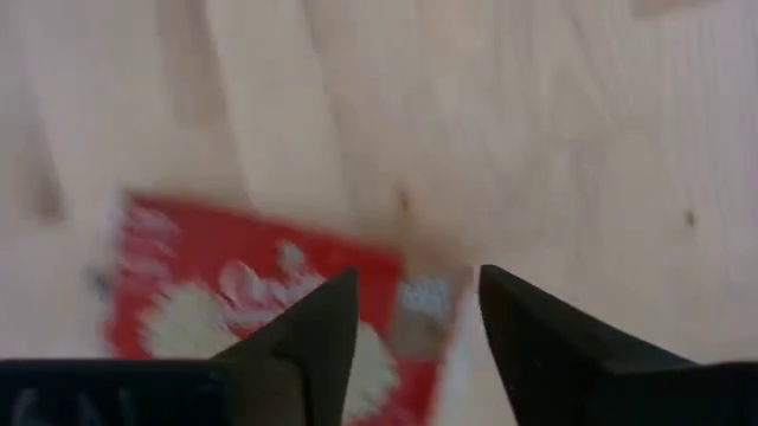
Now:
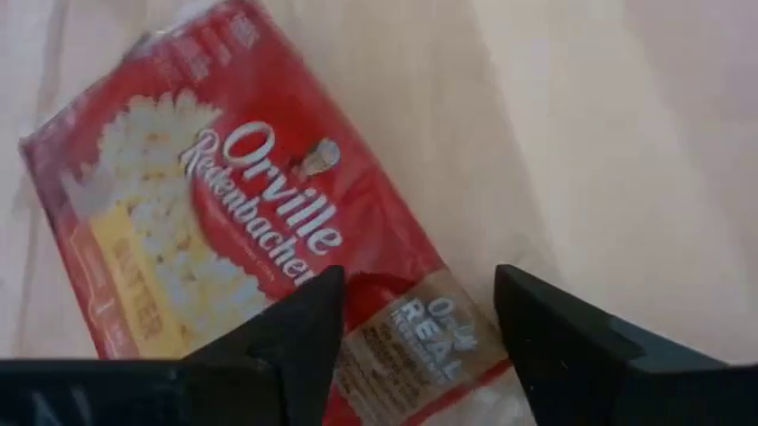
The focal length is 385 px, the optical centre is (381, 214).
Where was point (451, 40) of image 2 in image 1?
out of view
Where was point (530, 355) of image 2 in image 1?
on the gripper
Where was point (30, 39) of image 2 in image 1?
out of view
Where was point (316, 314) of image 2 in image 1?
on the gripper
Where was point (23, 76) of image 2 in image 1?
out of view
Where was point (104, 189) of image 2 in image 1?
out of view
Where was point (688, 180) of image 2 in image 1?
out of view
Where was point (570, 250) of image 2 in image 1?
out of view
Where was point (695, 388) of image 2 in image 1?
on the gripper
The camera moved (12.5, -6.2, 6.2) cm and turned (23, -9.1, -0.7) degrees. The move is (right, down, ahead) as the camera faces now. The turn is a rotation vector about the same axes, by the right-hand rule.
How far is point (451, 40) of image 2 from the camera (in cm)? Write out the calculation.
Same point in image 1: out of view, so can't triangulate
Depth by eye ≈ 13.7 cm
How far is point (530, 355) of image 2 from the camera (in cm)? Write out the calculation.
Same point in image 1: it moves with the camera, so can't triangulate
Depth by eye ≈ 8.5 cm
